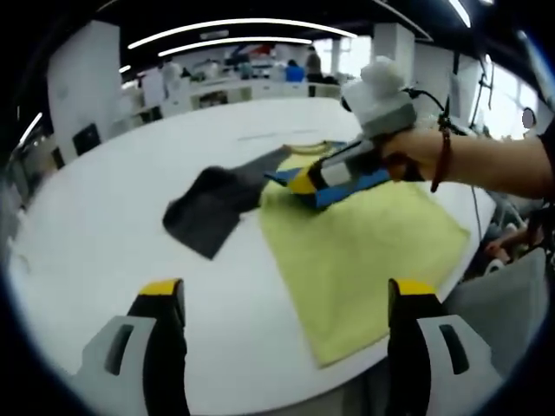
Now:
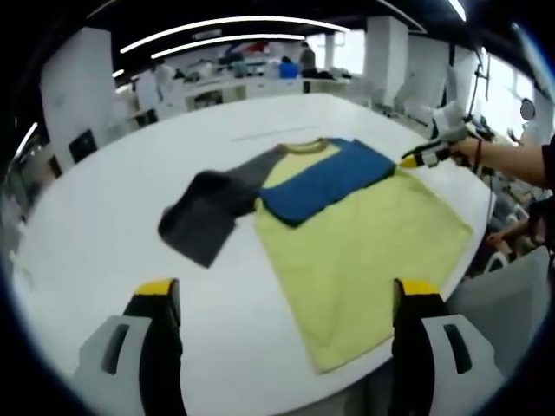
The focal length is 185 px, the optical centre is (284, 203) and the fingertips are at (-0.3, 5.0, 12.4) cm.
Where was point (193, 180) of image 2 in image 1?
[200, 176]
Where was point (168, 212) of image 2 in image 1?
[173, 205]
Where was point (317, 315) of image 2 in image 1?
[318, 310]
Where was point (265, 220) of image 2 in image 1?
[269, 217]
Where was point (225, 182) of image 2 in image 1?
[230, 179]
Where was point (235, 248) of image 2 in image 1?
[239, 242]
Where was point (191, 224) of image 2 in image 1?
[196, 218]
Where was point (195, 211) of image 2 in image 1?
[200, 205]
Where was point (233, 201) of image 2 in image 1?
[238, 198]
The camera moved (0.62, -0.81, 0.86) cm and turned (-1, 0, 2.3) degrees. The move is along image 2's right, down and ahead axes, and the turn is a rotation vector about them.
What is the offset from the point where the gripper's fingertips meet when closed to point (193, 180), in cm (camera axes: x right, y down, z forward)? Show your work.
Match in image 1: (200, 176)
Lens distortion: small
Without the rotation = (200, 176) rotated by (1, 0, -2.3) degrees = (199, 176)
Parallax in x = 199 − 193 = 6 px, too small to triangulate
Depth by eye ≈ 28.6 cm
Right of the camera ≈ -15.4 cm
Down from the camera ≈ -3.9 cm
Offset = (right, down, depth) − fingertips = (-15.4, -3.9, 28.6) − (-0.3, 5.0, 12.4) = (-15.1, -8.9, 16.2) cm
Would closing now pinch that exact spot? no
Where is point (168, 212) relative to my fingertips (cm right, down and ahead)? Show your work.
Match in image 1: (173, 205)
Lens distortion: too large to triangulate
Depth by eye ≈ 25.4 cm
Right of the camera ≈ -18.5 cm
Down from the camera ≈ 1.4 cm
Offset = (right, down, depth) − fingertips = (-18.5, 1.4, 25.4) − (-0.3, 5.0, 12.4) = (-18.2, -3.6, 13.0) cm
Would closing now pinch that exact spot? no
